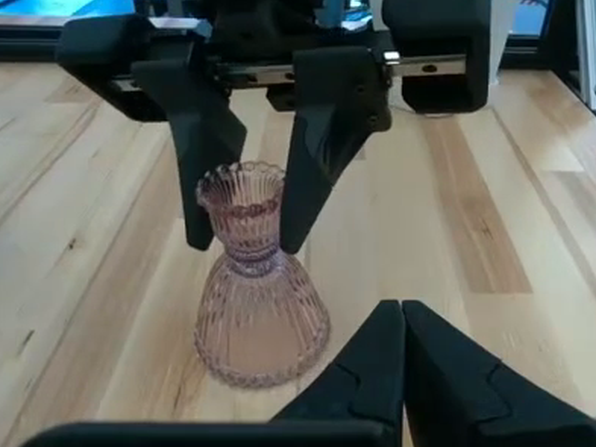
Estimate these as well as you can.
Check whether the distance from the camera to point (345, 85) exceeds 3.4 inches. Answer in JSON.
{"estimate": true}
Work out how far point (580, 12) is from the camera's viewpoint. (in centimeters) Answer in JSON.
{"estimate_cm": 50.8}
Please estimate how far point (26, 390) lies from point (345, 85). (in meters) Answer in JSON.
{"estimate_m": 0.208}
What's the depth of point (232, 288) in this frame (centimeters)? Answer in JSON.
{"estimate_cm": 22.9}
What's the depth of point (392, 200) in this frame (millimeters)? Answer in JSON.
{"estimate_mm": 364}
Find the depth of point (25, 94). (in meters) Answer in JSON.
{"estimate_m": 0.544}
